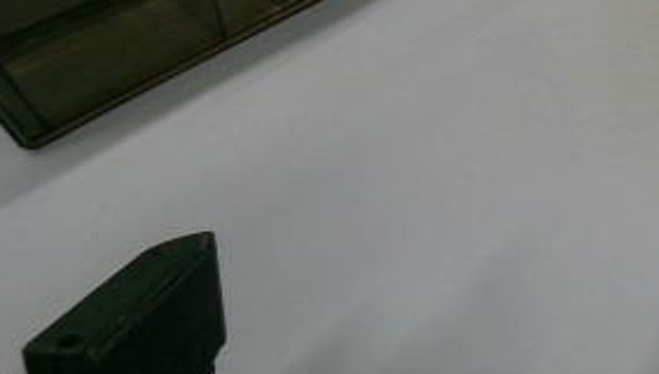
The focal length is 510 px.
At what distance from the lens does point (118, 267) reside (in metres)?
0.158

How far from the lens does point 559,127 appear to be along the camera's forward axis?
17.8 cm

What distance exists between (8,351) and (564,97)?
0.197 metres

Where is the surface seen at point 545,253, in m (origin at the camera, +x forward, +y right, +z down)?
(0.147, 0.066, 0.020)

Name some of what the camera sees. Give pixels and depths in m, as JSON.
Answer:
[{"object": "drawer box", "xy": [108, 22], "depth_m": 0.181}]

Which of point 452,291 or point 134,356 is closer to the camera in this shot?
point 134,356

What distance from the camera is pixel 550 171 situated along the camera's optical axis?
16.6 centimetres

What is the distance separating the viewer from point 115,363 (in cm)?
6.4

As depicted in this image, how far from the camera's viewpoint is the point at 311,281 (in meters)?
0.148

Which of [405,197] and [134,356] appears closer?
[134,356]

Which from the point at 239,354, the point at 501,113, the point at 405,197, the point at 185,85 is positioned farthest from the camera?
the point at 185,85

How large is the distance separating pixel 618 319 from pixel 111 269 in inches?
5.82

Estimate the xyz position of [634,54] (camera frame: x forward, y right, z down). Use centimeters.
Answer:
(20.0, 12.6, -5.5)

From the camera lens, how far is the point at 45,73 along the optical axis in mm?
177

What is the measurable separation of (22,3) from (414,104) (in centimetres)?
12.6

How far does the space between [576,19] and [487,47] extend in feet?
0.153

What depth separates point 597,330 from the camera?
0.426 ft

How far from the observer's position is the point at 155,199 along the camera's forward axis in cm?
17.2
